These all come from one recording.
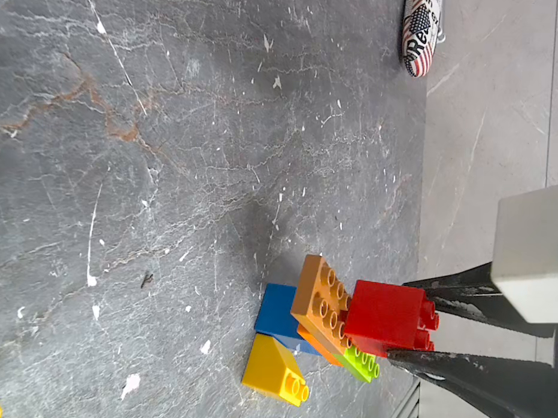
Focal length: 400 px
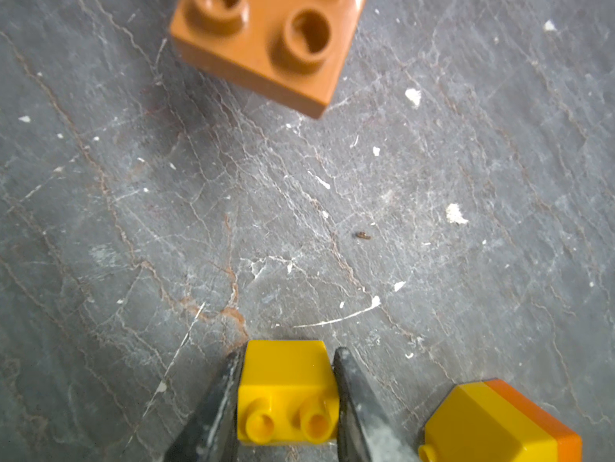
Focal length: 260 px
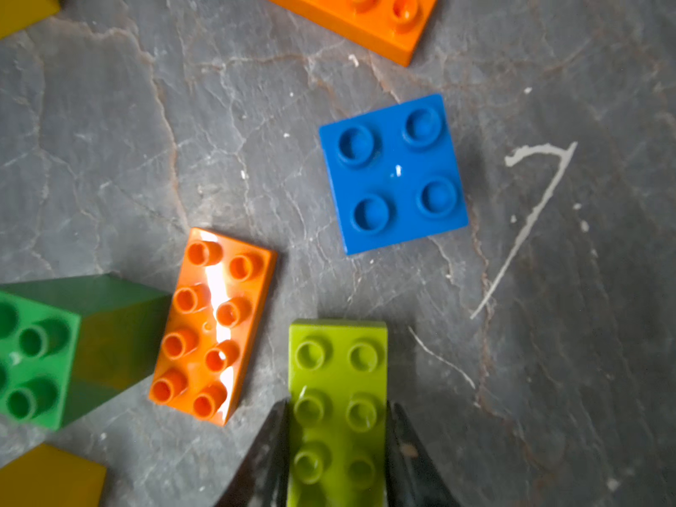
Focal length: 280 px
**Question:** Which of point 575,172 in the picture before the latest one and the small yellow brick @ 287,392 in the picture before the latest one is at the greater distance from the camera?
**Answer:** Point 575,172 in the picture before the latest one

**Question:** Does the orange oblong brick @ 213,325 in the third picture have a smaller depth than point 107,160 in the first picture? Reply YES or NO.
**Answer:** YES

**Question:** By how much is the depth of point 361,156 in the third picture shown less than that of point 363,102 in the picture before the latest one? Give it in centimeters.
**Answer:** 4 centimeters

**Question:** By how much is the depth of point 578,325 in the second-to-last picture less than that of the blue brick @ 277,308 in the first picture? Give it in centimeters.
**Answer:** 12 centimeters

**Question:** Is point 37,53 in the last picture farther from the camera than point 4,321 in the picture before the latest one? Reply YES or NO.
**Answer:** YES

